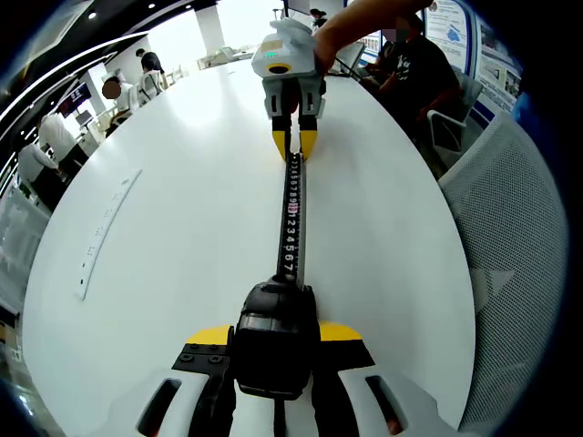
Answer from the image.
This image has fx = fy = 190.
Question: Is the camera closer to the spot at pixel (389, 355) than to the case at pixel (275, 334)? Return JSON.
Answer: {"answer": false}

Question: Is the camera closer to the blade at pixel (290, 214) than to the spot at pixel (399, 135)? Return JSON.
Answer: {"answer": true}

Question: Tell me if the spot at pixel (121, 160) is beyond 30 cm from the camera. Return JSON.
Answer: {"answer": true}

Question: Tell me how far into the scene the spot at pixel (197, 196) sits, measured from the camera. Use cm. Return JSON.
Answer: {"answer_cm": 25.7}

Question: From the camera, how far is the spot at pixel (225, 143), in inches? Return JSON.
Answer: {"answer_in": 12.7}

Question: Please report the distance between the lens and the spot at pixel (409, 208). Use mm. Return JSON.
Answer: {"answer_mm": 211}

